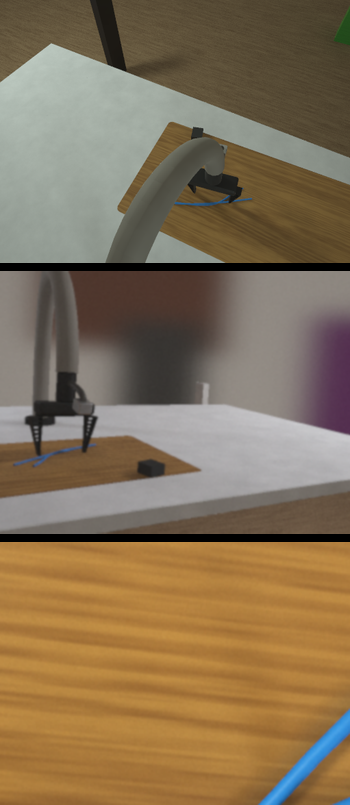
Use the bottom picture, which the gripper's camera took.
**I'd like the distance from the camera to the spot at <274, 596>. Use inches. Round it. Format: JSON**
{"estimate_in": 4}

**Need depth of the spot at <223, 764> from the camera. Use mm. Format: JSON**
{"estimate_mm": 123}

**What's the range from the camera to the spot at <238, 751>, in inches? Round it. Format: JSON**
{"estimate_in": 5}

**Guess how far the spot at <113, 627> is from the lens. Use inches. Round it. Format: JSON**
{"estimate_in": 4}

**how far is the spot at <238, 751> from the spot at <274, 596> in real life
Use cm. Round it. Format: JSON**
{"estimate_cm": 5}

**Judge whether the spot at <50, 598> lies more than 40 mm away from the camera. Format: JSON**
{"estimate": true}

